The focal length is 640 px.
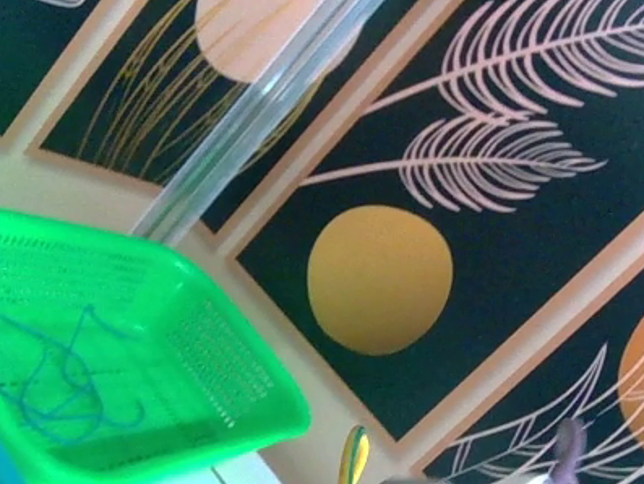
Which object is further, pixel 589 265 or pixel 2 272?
pixel 589 265

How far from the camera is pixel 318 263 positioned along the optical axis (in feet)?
2.60

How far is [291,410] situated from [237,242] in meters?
0.27

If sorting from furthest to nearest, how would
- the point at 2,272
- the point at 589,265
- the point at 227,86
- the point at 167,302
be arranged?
the point at 227,86
the point at 167,302
the point at 589,265
the point at 2,272

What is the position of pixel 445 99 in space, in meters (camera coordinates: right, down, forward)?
(0.142, -0.162, 0.752)

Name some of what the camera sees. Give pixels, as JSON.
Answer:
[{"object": "thin wire", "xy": [352, 468]}]

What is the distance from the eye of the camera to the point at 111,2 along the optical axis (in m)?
0.58

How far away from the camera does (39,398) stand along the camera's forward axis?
525 mm

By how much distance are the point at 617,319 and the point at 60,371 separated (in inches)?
21.72

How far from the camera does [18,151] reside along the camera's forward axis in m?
0.63

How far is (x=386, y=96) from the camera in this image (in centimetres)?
77.9

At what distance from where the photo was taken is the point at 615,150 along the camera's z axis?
26.62 inches

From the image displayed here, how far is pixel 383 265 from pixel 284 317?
5.63 inches

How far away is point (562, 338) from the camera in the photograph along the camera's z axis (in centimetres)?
67.8

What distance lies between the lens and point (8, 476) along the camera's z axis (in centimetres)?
31.4

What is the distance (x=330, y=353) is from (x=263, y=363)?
11.5cm

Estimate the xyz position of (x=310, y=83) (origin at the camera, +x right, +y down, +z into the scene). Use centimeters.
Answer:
(-1.4, -19.4, 81.3)

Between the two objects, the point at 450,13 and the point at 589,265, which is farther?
the point at 450,13
